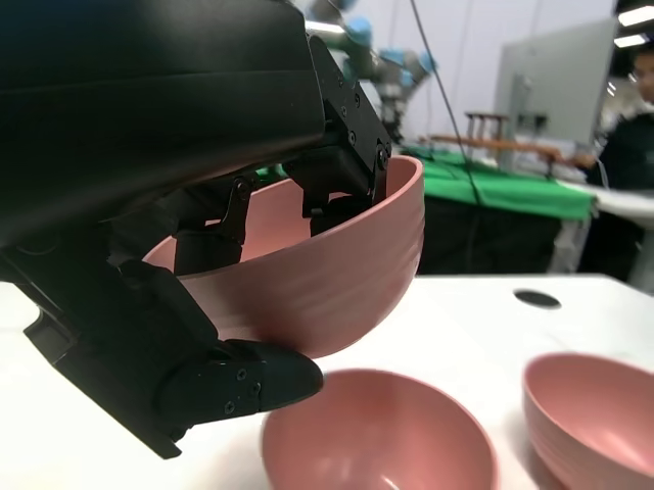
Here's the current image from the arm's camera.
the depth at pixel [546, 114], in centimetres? 145.9 cm
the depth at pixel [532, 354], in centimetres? 40.8 cm
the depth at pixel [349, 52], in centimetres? 121.1 cm
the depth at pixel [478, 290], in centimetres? 56.8 cm
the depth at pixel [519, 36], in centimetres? 197.8 cm
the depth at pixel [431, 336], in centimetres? 43.1 cm
